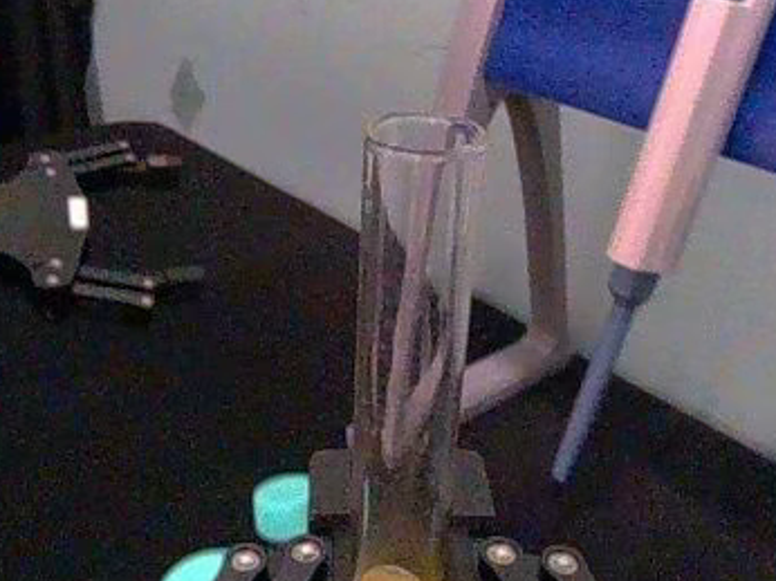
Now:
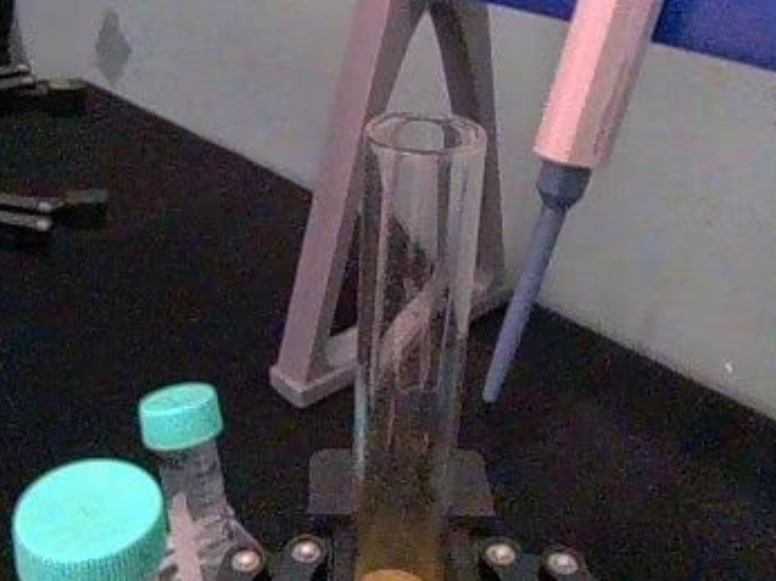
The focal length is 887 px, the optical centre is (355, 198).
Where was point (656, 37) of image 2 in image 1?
[724, 152]
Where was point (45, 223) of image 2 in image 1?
[149, 299]
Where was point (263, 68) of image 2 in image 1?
[336, 124]
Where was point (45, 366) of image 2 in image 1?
[139, 419]
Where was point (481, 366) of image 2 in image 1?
[546, 429]
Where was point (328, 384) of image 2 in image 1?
hidden
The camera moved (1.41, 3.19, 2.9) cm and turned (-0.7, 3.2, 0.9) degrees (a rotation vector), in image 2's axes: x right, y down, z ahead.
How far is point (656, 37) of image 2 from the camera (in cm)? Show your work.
In image 1: (724, 152)
Lens distortion: small
With the camera's turn undone = (724, 152) rotated by (0.7, -3.2, -0.9) degrees = (667, 137)
Disparity in y = 137 - 37 = 100 px
Pixels from centre = 137 - 198 = -61 px
Depth = (focal length × move down - pixels from centre × move ahead) / disparity = (887 × 3.19 - (-61) × 2.9) / 100 = (2829.53 - (-176.9)) / 100 = 3006.43 / 100 = 30.1 cm
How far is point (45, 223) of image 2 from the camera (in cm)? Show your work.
In image 1: (149, 299)
Lens distortion: small
With the camera's turn undone = (149, 299) rotated by (0.7, -3.2, -0.9) degrees = (98, 293)
Disparity in y = 293 - 223 = 70 px
Pixels from centre = 293 - 198 = 95 px
Depth = (focal length × move down - pixels from centre × move ahead) / disparity = (887 × 3.19 - 95 × 2.9) / 70 = (2829.53 - 275.5) / 70 = 2554.03 / 70 = 36.5 cm
